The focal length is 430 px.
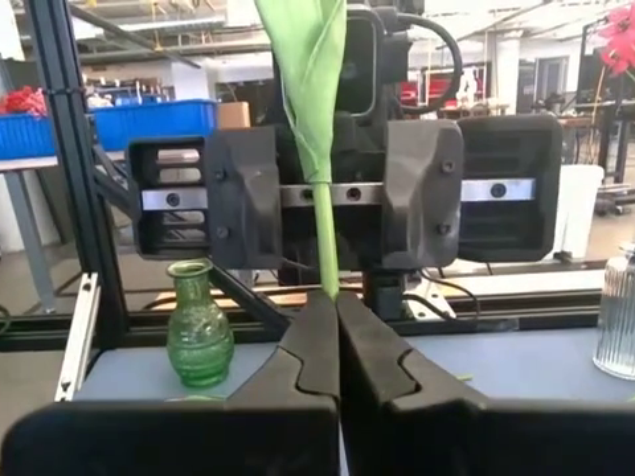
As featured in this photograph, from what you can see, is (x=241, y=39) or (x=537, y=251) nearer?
(x=537, y=251)

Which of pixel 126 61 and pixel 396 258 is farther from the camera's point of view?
pixel 126 61

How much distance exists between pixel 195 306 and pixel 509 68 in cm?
485.5

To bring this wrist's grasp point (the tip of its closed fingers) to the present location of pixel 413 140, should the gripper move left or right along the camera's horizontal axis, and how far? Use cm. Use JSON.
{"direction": "right", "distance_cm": 3.2}

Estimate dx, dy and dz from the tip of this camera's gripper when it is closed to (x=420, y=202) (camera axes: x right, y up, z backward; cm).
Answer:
(3.3, 3.2, -4.8)

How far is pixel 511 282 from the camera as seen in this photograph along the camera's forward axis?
0.664 m

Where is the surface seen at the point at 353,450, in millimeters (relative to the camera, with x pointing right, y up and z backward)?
(7, -40, -80)

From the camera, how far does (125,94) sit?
453.5 cm

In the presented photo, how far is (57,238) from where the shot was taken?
10.943 ft

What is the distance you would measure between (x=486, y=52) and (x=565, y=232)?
2.372m

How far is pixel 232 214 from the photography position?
0.557ft

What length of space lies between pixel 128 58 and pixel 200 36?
2.633 ft

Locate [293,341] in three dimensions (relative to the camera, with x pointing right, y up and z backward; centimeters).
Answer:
(-0.4, -1.9, -7.6)

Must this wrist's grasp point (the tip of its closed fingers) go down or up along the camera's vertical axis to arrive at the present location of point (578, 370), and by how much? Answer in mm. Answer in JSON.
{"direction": "down", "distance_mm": 120}

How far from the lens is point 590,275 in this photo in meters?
0.670

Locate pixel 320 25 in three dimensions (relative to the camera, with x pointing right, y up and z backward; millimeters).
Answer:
(1, 59, -118)

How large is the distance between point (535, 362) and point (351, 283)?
0.281 m

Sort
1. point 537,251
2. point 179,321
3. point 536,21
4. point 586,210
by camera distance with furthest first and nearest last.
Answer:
point 536,21, point 586,210, point 179,321, point 537,251

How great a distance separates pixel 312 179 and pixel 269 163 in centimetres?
4.6

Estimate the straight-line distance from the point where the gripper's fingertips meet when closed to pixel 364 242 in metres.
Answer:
0.082

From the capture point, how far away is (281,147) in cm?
16.9

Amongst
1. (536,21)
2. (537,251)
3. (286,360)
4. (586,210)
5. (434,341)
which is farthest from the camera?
(536,21)

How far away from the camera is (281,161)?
16.9 cm

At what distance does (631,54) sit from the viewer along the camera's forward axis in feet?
1.099

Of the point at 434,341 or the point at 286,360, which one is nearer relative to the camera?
the point at 286,360

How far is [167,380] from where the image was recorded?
474 mm

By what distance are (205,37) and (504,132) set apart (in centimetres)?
503.3
